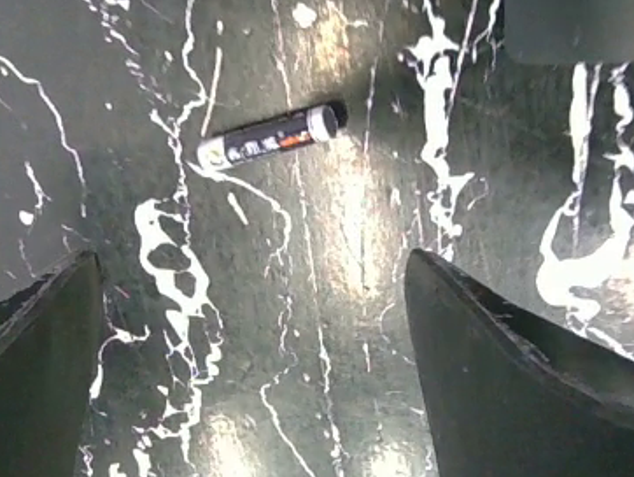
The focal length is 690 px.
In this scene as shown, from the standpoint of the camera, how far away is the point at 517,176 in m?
0.185

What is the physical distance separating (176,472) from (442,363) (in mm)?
187

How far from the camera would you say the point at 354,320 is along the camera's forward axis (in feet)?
0.723

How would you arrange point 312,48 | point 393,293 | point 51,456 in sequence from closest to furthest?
1. point 51,456
2. point 312,48
3. point 393,293

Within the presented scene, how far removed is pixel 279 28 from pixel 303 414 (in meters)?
0.131

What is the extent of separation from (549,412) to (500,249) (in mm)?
118

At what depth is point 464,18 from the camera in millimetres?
172

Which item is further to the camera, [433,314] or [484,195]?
[484,195]

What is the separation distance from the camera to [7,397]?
0.093m

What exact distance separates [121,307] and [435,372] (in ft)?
0.509

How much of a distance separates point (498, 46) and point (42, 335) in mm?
128

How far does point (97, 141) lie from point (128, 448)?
0.132 meters

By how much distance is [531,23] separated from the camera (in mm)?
163

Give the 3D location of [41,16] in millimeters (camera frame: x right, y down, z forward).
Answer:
(-91, -73, 214)

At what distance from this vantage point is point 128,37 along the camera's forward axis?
8.13 inches

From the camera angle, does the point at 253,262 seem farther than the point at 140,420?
No

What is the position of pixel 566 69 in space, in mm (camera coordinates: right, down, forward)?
(61, -42, 170)

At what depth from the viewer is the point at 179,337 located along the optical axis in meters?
0.249

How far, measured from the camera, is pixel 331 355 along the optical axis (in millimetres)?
229

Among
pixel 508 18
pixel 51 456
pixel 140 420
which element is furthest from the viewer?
pixel 140 420

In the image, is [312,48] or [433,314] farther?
[312,48]

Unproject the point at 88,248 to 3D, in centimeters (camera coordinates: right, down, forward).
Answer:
(-8.4, 0.4, 24.7)

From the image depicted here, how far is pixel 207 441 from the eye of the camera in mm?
266
